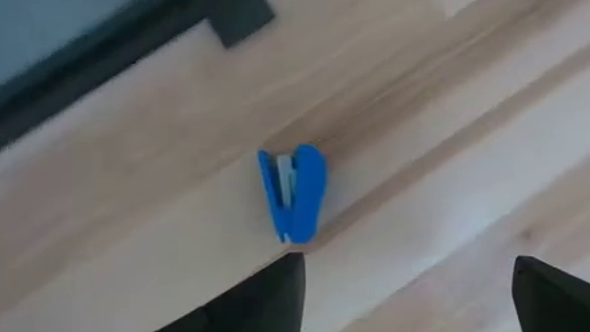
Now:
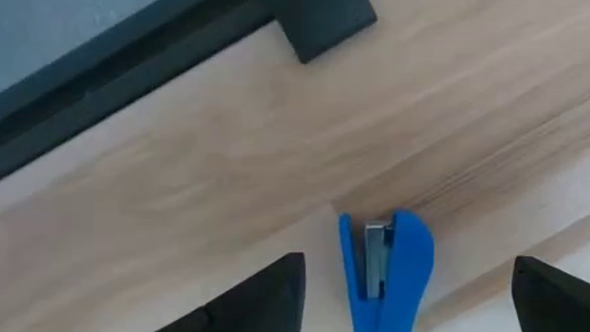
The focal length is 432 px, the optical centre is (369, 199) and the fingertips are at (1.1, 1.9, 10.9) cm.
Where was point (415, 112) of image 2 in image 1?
[310, 78]
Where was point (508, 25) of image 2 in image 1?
[368, 15]
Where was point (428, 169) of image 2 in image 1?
[324, 117]
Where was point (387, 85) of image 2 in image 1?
[288, 61]
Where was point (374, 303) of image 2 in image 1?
[288, 208]
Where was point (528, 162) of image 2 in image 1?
[395, 107]
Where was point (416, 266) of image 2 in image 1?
[316, 179]
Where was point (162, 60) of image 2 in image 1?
[122, 52]
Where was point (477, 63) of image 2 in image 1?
[350, 41]
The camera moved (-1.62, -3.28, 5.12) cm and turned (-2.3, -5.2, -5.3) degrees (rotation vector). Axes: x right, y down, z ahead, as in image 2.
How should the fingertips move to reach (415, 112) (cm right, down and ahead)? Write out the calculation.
Same point in image 1: (310, 78)
Lens distortion: small
Corrected for the turn = (310, 78) rotated by (2.3, 5.2, 5.3) degrees = (361, 57)
Parallax in y = 57 - 112 = -55 px
Pixels from centre = 57 - 199 = -142 px
Depth = (focal length · move down - pixels from centre · move ahead) / parallax = (432 · (-3.28) - (-142) · 5.12) / (-55) = (-1416.96 - (-727.04)) / (-55) = -689.92 / (-55) = 12.5 cm
Right of the camera = (x - centre x) · depth / focal length = (415 - 369) · 12.5 / 432 = 1.3 cm
Down from the camera = (y - centre y) · depth / focal length = (112 - 199) · 12.5 / 432 = -2.5 cm
From the fingertips = (right, down, depth) - fingertips = (1.3, -2.5, 12.5) - (1.1, 1.9, 10.9) = (0.2, -4.4, 1.6) cm
Between the fingers? no
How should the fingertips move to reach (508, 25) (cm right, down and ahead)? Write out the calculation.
Same point in image 1: (368, 15)
Lens distortion: small
Corrected for the turn = (368, 15) rotated by (2.3, 5.2, 5.3) degrees = (426, -4)
Parallax in x = 426 - 508 = -82 px
Pixels from centre = 426 - 369 = 57 px
Depth = (focal length · move right - pixels from centre · move ahead) / parallax = (432 · (-1.62) - 57 · 5.12) / (-82) = (-699.84 - 291.84) / (-82) = -991.68 / (-82) = 12.1 cm
Right of the camera = (x - centre x) · depth / focal length = (508 - 369) · 12.1 / 432 = 3.9 cm
Down from the camera = (y - centre y) · depth / focal length = (25 - 199) · 12.1 / 432 = -4.9 cm
From the fingertips = (right, down, depth) - fingertips = (3.9, -4.9, 12.1) - (1.1, 1.9, 10.9) = (2.8, -6.8, 1.2) cm
Between the fingers? no
